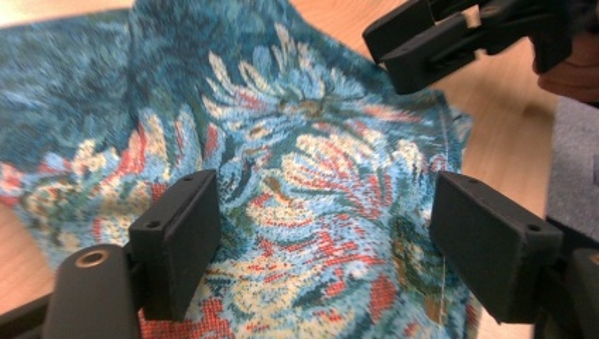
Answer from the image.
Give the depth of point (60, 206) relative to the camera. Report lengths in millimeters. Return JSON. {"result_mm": 96}
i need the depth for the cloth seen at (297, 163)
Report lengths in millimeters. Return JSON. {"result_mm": 117}
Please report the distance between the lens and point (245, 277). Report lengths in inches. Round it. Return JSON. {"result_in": 4}
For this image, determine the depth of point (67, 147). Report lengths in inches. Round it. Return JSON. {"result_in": 5}
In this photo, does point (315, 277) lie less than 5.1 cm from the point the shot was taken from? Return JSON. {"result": false}
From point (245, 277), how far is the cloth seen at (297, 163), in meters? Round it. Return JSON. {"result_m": 0.05}
